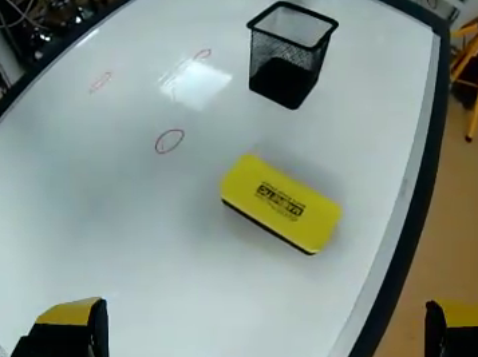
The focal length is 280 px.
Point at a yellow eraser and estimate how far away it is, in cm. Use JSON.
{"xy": [257, 190], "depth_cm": 25.8}
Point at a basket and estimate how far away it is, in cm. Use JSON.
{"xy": [291, 48], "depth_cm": 25.6}
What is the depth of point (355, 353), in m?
0.224
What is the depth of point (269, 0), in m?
0.451
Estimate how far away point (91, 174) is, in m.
0.279
